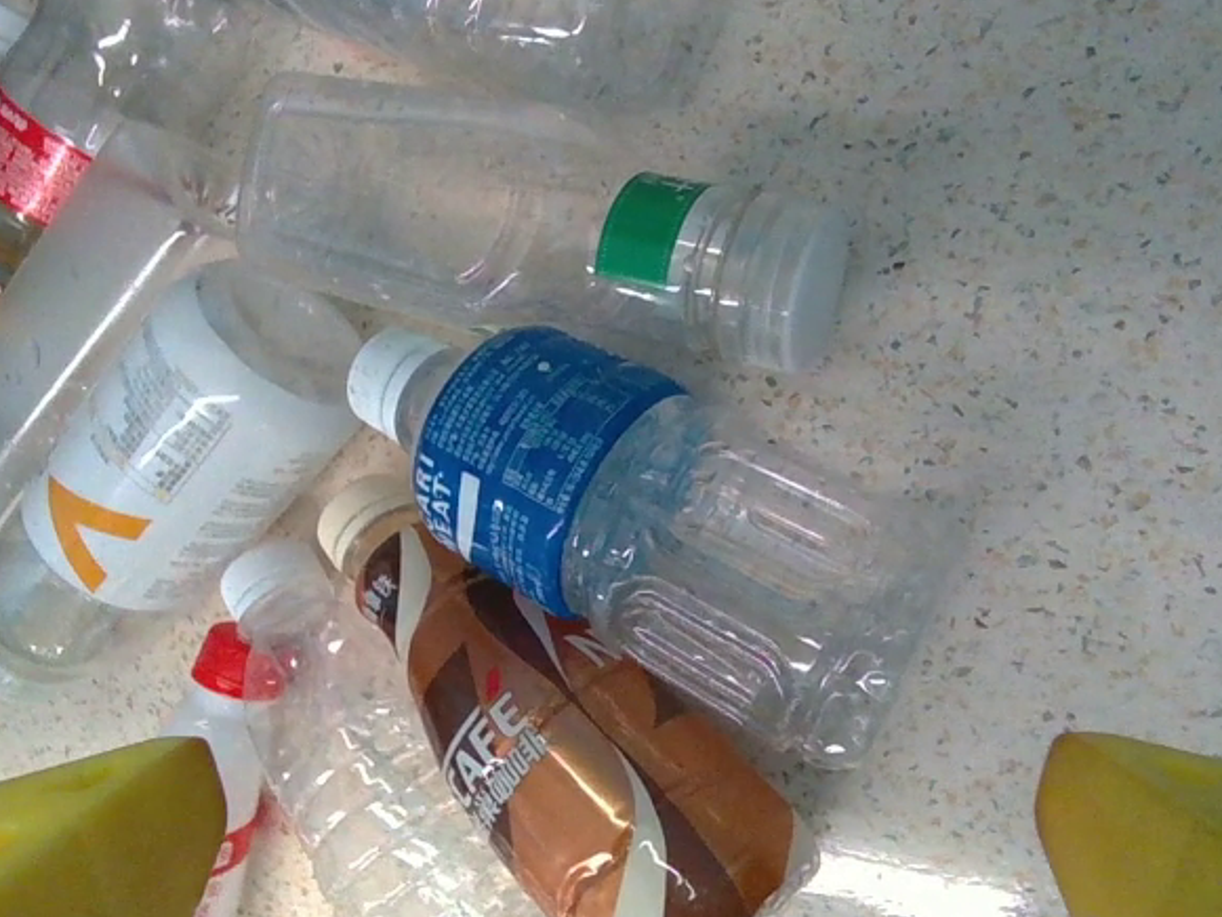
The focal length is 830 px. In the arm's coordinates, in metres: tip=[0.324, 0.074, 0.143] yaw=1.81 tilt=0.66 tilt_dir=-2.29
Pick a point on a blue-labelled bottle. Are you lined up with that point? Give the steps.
Blue-labelled bottle: at (568, 486)
Going straight down, the gripper lands at: (777, 673)
Gap right in the picture ~ -0.042 m
Gap up in the picture ~ 0.037 m
Picture right, in the arm's axes = (cos(yaw), sin(yaw)) = (cos(1.81), sin(1.81)) = (-0.237, 0.972)
Picture up, in the arm's axes = (-sin(yaw), cos(yaw)) = (-0.972, -0.237)
Move = gap right * picture right + gap up * picture up = -0.042 * (-0.237, 0.972) + 0.037 * (-0.972, -0.237) = (-0.026, -0.050) m
Target = tip + move = (0.324, 0.074) + (-0.026, -0.050) = (0.298, 0.024) m
Distance to move = sqrt((-0.026)**2 + (-0.050)**2) = 0.056 m
Lined up (within 0.02 m)? 0.056 >= 0.02, so no
